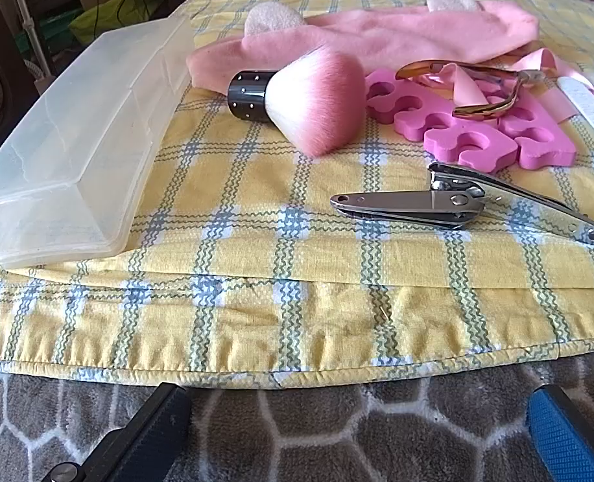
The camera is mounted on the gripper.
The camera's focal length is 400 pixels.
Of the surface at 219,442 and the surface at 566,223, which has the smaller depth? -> the surface at 219,442
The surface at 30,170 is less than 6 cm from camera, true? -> no
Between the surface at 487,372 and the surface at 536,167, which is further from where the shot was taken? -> the surface at 536,167
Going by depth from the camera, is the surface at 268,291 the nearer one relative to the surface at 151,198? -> yes
